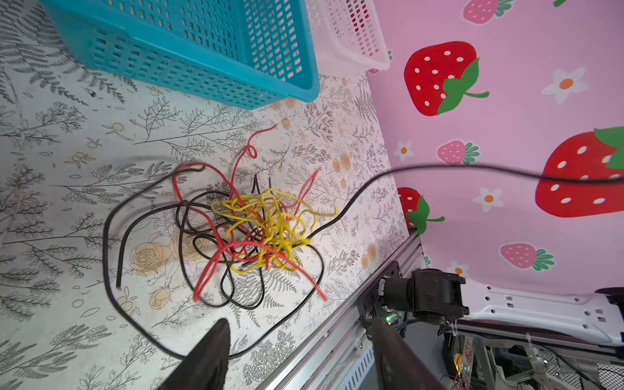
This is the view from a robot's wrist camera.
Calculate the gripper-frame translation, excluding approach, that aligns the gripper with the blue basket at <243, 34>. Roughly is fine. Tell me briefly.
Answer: 87 mm left and 157 mm up.
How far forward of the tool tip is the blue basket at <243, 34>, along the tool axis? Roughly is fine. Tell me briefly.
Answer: Roughly 353 mm.
